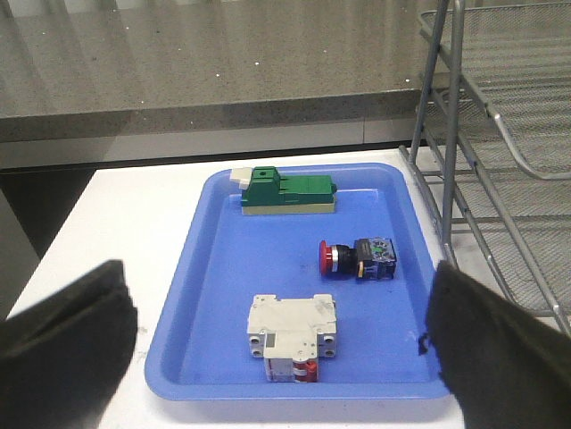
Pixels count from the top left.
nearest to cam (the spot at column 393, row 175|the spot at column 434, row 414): The spot at column 434, row 414.
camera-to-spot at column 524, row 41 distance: 55.6 centimetres.
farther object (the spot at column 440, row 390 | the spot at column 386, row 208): The spot at column 386, row 208.
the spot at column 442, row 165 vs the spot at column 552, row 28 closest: The spot at column 442, row 165.
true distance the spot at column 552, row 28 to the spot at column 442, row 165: 26.4 centimetres.
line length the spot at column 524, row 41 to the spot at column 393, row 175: 23.4 centimetres.
